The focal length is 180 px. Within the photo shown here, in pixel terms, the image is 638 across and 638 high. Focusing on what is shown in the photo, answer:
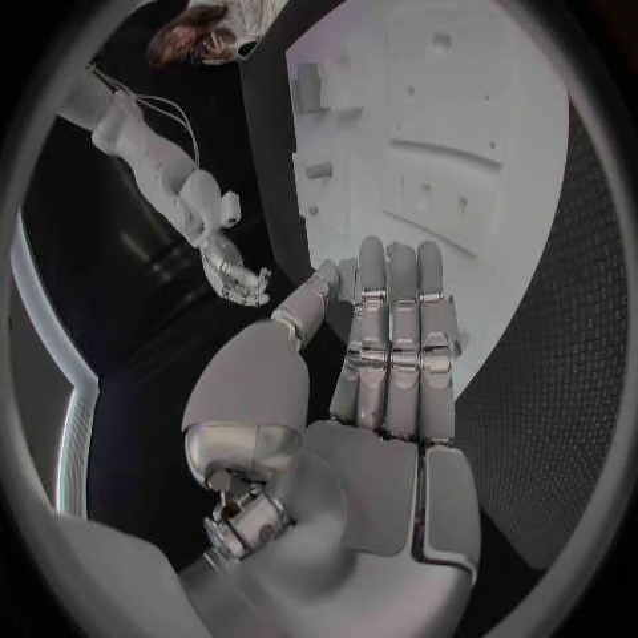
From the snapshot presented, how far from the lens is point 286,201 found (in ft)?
1.43

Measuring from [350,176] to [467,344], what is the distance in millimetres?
230

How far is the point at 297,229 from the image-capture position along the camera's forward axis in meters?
0.46

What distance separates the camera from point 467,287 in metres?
0.15

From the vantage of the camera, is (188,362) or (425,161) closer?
(425,161)

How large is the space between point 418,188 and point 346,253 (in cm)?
16.9

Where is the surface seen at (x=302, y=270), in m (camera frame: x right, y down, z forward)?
(-0.059, -0.121, 0.552)

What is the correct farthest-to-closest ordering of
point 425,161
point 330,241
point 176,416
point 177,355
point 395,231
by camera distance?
point 177,355
point 176,416
point 330,241
point 395,231
point 425,161

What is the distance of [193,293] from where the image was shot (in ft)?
3.81

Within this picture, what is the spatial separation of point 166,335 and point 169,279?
1.114ft

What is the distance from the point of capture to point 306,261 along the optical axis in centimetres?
49.4

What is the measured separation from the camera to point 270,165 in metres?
0.42

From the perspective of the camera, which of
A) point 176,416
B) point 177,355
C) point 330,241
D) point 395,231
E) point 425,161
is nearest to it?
point 425,161

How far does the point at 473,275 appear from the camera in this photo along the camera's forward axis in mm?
138

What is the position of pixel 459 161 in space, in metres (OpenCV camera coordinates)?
(0.118, -0.108, 0.106)

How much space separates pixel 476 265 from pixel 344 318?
0.31 metres

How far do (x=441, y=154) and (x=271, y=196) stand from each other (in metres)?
0.52

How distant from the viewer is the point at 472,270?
137 mm

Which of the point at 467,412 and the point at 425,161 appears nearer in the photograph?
the point at 425,161

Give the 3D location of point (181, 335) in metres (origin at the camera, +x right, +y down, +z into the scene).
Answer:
(-0.981, 0.091, 1.045)

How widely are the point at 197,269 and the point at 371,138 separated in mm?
1345

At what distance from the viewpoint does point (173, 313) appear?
1107 mm

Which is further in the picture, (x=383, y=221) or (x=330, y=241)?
(x=330, y=241)
